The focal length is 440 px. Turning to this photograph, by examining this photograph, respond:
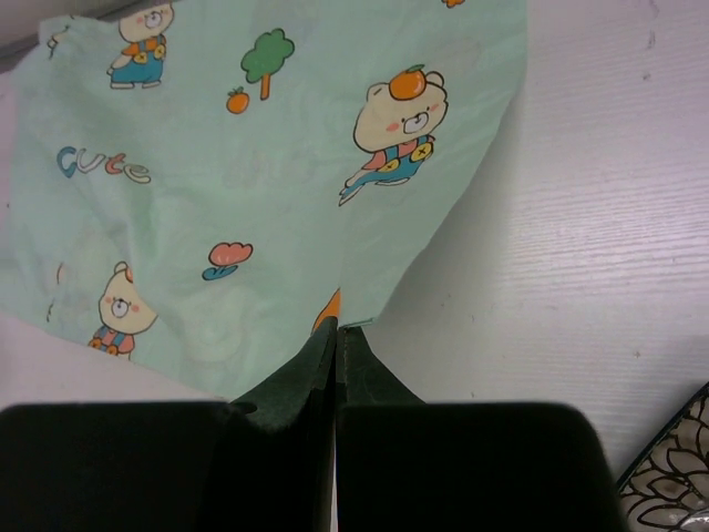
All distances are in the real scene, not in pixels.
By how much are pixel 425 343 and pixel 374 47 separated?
20.5 cm

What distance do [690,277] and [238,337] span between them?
0.266m

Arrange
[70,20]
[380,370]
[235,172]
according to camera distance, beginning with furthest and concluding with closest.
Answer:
[70,20]
[235,172]
[380,370]

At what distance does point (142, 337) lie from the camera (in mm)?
346

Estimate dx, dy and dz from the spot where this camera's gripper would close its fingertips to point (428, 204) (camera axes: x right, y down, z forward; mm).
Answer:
(47, -57, 110)

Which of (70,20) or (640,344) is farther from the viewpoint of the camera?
(70,20)

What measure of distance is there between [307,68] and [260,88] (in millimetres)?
42

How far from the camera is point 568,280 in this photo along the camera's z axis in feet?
0.783

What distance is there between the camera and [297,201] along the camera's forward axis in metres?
0.306

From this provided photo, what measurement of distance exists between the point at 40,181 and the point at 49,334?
6.10 inches

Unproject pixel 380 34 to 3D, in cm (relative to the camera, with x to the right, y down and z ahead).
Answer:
(1.7, -16.4, 30.4)

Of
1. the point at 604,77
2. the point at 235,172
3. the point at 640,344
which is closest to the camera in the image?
the point at 640,344

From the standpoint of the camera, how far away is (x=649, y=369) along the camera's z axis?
217 millimetres

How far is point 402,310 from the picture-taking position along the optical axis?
27.2 cm

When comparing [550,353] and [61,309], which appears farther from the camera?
[61,309]

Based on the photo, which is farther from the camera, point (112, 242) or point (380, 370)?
point (112, 242)

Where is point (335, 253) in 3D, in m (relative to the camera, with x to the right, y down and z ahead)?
(-0.014, -0.010, 0.283)

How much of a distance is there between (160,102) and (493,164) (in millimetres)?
291

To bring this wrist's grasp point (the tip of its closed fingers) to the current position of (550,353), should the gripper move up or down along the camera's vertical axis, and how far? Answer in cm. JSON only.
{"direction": "down", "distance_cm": 2.6}

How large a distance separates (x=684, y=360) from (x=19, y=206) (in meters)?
0.562

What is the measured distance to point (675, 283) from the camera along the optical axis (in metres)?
0.220

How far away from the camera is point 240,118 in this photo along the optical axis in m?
0.342

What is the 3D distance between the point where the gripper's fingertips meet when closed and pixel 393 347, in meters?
0.127

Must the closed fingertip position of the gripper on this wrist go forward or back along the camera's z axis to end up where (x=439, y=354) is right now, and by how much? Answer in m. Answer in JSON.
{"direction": "forward", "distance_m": 0.109}

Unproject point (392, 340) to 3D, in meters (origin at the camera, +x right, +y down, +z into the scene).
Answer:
(0.022, 0.044, 0.271)

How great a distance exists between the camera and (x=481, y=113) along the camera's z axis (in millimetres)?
265

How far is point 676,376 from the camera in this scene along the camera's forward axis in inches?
8.38
